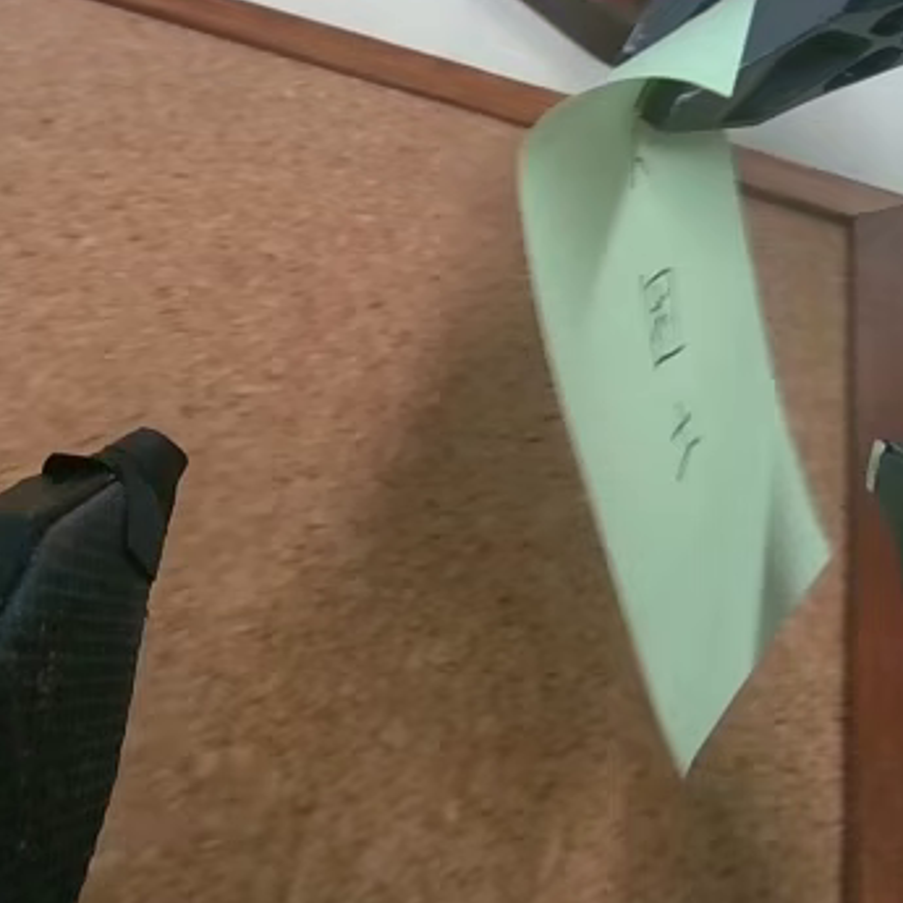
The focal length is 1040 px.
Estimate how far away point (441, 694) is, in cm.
12.9
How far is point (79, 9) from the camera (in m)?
0.25
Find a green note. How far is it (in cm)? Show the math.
Location: (645, 294)
Edge pixels: (633, 61), (717, 718)
Size in the image = √((717 − 633)² + (718 − 61)²) = 662 px
Physical size ≈ 7.0 cm
Distance from the camera = focal length × physical size / size in the image = 1040 × 7.0 / 662 = 11.0 cm
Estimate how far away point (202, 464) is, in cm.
15.0
